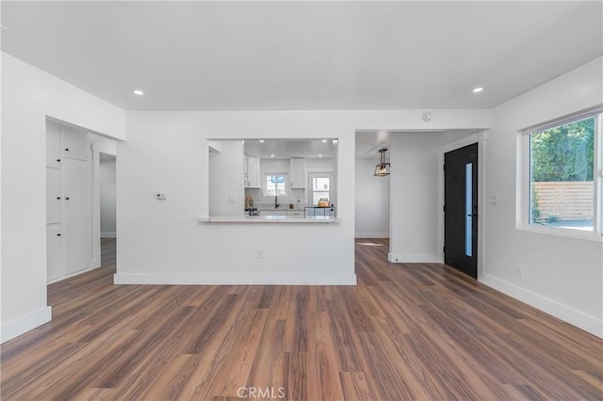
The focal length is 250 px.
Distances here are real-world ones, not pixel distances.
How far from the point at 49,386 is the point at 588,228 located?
4.59 m

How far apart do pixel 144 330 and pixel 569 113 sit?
4.58 meters

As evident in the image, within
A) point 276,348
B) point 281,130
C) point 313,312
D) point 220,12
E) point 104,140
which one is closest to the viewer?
point 220,12

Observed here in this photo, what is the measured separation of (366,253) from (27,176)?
5.28 metres

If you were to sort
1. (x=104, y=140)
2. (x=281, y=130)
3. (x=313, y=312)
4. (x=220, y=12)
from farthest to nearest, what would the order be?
(x=104, y=140), (x=281, y=130), (x=313, y=312), (x=220, y=12)

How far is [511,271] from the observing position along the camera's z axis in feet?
10.3

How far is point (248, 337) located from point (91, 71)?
9.53 ft

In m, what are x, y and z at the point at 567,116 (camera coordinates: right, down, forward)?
(2.69, -0.85, 2.51)

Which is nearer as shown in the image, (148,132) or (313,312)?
(313,312)

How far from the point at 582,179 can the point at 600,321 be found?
4.30ft

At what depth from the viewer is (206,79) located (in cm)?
257

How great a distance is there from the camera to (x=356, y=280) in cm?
358

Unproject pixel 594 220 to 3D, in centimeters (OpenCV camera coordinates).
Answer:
(275, 19, 233)

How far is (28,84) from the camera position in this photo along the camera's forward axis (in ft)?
7.53

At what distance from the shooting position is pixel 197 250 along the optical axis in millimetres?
3578

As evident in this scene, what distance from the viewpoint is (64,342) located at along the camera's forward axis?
212cm

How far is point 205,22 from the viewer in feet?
5.67

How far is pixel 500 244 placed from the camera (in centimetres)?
330

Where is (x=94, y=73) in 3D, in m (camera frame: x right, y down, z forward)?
(-2.03, -1.25, 2.44)

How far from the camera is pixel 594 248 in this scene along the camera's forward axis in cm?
226

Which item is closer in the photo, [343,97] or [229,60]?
[229,60]

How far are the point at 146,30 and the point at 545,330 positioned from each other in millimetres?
4191
